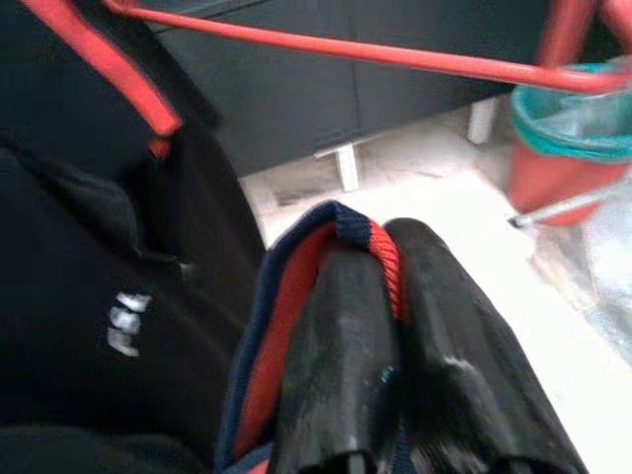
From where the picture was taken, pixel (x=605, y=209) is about nine hundred fourteen millimetres away.
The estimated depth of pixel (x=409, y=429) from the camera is sixty-five millimetres.
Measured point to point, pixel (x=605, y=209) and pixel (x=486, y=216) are two hundred sixty millimetres apart.
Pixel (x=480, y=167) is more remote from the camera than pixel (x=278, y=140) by two hundred thirty-five millimetres.
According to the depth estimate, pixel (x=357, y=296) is sixty-two millimetres from the camera.
